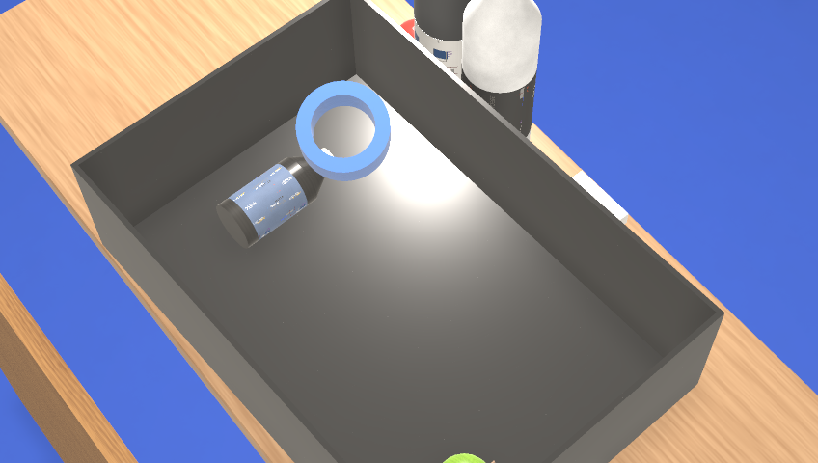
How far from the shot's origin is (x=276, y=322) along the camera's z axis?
157.3cm

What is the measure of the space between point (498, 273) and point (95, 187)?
0.474 m

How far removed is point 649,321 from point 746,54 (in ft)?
5.228

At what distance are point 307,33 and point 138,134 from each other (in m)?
0.243

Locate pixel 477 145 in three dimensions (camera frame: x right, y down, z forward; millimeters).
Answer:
(80, -102, 1598)

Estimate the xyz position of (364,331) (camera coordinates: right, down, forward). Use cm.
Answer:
(-5.2, 11.5, 156.5)

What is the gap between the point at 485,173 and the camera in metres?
1.626

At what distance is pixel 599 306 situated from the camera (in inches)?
62.09

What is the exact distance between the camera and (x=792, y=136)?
2.841 meters

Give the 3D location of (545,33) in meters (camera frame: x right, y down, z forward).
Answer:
(0.302, -0.439, 2.998)

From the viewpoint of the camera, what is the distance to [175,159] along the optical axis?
5.285 ft

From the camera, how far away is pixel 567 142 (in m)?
2.842

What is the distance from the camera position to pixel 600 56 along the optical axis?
296.1 cm

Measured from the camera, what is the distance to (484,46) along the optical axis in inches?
58.68

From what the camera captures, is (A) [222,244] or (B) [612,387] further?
(A) [222,244]

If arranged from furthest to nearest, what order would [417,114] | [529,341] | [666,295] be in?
[417,114]
[529,341]
[666,295]

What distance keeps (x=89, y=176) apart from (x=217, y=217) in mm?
187

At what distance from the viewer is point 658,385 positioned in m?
1.394

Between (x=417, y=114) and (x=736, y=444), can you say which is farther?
(x=417, y=114)

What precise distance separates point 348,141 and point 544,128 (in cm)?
121.5

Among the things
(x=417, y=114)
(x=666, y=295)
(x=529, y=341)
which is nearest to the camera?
(x=666, y=295)

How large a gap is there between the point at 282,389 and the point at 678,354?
44.9cm
